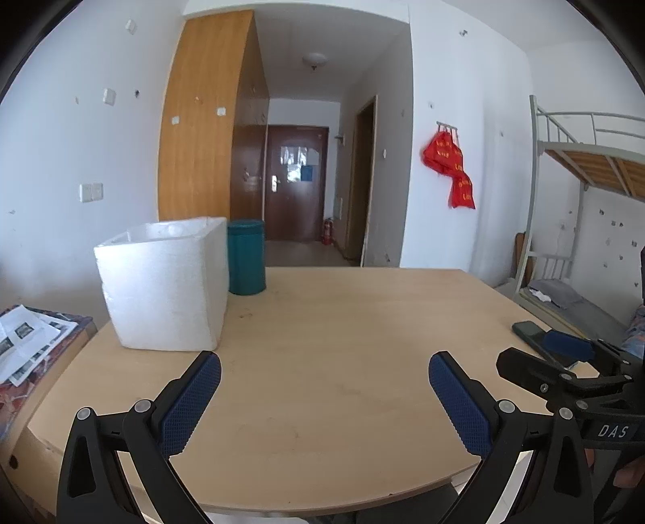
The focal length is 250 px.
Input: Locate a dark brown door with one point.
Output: column 296, row 184
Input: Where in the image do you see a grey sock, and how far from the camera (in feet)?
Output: I can't tell, because I don't see any grey sock.
